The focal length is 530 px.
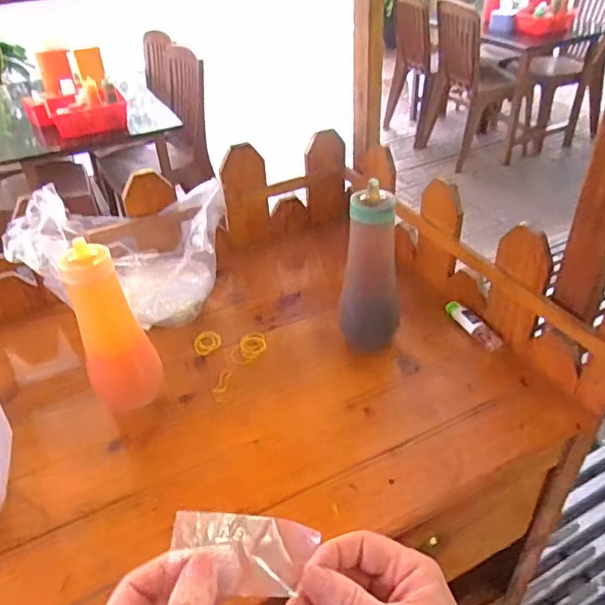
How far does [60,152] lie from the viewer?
6.531 feet

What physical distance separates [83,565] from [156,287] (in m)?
0.296

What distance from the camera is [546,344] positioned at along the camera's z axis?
0.552 meters

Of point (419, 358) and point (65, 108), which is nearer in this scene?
point (419, 358)

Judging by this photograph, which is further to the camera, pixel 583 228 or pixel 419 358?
pixel 419 358

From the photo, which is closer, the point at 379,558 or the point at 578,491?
the point at 379,558

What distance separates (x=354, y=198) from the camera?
1.684 ft

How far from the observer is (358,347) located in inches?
23.19

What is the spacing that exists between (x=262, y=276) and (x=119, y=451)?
0.301 m

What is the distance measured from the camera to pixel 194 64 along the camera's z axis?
204.8 cm

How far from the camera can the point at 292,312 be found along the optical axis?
66.0 cm

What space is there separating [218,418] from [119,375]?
0.342ft

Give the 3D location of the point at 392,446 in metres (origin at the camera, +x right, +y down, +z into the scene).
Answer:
(0.083, 0.134, 0.495)

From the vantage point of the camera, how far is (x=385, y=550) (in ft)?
1.139

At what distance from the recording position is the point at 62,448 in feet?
1.684

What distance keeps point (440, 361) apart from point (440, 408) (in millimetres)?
62

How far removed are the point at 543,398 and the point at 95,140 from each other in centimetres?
196.9

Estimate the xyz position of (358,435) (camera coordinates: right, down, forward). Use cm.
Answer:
(5.3, 12.7, 50.8)

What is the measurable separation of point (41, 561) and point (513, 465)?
41.0cm

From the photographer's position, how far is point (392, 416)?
52.2 centimetres

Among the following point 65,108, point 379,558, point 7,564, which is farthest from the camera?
point 65,108

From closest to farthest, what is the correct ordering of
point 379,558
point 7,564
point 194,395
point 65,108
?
point 379,558, point 7,564, point 194,395, point 65,108

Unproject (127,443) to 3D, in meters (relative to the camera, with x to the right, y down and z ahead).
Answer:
(-0.169, 0.136, 0.514)
